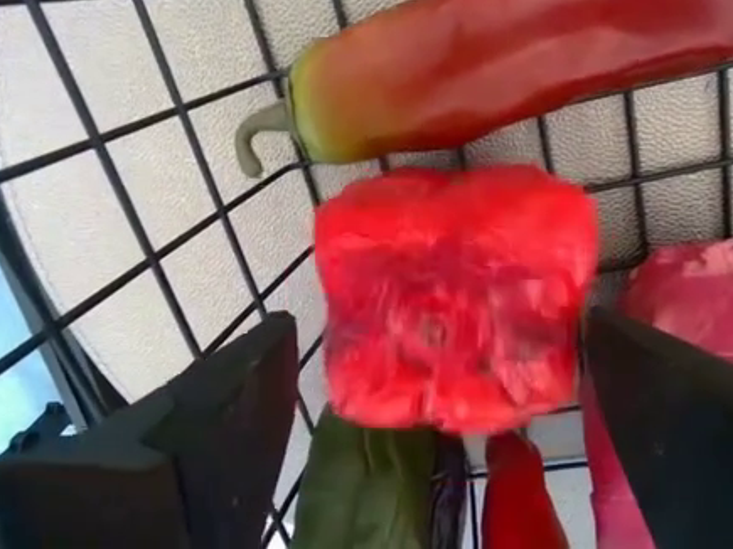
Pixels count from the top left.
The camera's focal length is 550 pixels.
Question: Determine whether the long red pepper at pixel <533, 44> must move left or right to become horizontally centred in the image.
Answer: left

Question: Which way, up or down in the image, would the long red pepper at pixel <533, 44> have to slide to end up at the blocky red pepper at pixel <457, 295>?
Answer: down

